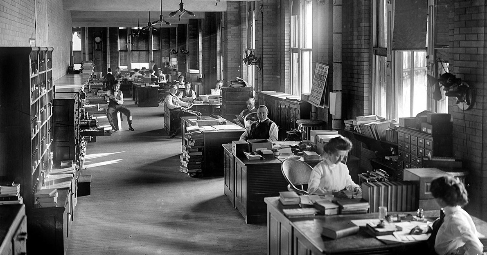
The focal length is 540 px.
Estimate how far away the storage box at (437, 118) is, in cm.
590.6
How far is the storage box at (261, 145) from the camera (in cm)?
782.8
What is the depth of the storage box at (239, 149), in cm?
785.2
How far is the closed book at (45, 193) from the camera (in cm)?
588.7
